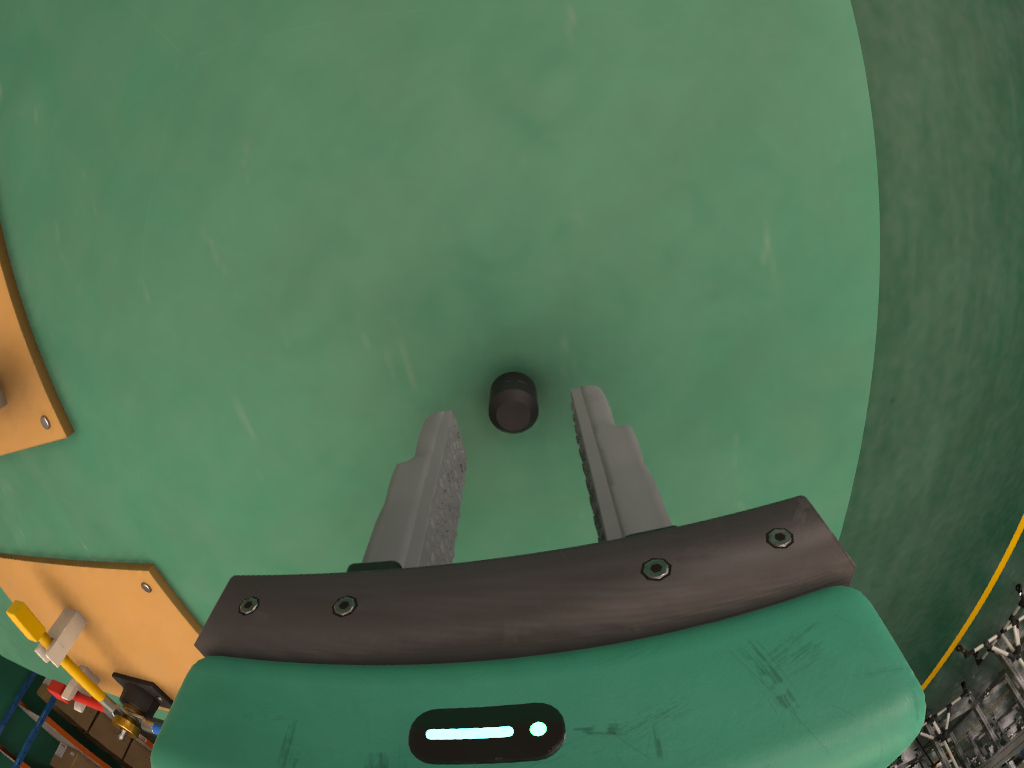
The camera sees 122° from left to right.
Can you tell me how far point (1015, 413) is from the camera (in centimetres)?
117.0

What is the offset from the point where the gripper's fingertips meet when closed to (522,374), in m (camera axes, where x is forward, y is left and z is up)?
(0.017, -0.002, 0.017)

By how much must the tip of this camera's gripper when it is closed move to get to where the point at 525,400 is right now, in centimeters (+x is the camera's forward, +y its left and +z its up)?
(0.4, -0.3, 0.8)

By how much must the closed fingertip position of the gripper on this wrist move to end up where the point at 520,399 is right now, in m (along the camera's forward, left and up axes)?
(0.003, -0.001, 0.008)

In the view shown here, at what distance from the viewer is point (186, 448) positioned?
200 millimetres

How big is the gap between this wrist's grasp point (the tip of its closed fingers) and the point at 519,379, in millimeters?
20

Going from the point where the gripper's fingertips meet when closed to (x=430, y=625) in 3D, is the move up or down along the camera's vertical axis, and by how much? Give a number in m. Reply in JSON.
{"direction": "down", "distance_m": 0.022}

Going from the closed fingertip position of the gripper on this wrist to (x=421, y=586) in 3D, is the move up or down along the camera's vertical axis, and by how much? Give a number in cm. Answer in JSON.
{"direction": "down", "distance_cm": 1.9}

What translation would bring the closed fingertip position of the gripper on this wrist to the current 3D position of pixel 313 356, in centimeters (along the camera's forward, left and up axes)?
(1.6, 8.0, 2.5)

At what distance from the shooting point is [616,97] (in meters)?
0.141

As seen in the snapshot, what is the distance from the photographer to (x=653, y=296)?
0.558 ft

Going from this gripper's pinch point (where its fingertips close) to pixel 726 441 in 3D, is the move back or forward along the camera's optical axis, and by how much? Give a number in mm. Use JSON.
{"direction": "forward", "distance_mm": 32}

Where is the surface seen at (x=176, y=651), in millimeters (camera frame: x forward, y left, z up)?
(272, 262, -209)

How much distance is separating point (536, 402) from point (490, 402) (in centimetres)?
1.6

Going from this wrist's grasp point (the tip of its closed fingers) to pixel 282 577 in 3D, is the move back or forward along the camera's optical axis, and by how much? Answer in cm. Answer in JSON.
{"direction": "back", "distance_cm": 8.5}

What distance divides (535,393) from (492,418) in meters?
0.019

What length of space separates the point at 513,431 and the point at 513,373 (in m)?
0.022

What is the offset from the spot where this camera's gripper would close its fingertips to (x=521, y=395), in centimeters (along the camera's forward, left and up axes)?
(0.4, -0.2, 1.0)

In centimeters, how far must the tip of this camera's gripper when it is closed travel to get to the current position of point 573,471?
5.1

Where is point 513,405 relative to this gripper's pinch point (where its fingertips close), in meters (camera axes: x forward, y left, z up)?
(0.003, 0.001, 0.006)
